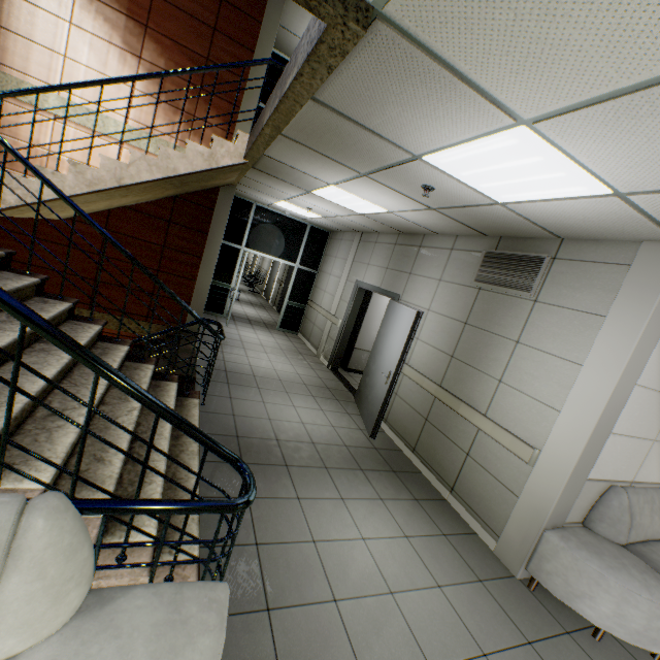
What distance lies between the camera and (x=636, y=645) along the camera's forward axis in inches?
104

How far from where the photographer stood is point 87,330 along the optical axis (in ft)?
10.9

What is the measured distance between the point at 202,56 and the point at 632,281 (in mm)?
7421

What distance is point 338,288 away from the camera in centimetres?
834

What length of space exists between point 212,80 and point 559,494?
8.13 m

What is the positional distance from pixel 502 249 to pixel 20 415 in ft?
15.9

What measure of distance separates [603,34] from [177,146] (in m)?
6.79

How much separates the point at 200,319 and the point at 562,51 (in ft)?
12.4

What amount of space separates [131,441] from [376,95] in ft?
10.3

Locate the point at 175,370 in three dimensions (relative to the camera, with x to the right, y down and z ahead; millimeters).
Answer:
(-2391, 632, 5117)

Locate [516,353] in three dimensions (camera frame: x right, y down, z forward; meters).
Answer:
(2.10, 0.26, 3.72)

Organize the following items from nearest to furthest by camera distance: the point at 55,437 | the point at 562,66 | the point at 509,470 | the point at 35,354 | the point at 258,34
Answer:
1. the point at 562,66
2. the point at 55,437
3. the point at 35,354
4. the point at 509,470
5. the point at 258,34

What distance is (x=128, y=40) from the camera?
5.60 meters

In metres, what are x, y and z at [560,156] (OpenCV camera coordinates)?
(1.40, -1.06, 2.01)

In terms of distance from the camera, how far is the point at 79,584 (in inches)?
50.8

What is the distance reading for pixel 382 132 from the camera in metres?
2.47

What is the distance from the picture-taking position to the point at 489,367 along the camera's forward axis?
3986 millimetres

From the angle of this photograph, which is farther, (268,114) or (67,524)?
(268,114)

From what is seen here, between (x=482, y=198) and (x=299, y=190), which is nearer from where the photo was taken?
(x=482, y=198)

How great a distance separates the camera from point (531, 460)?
3268 millimetres

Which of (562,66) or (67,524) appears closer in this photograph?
(67,524)

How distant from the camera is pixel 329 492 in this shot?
3.50m

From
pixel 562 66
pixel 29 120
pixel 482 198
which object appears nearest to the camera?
pixel 562 66
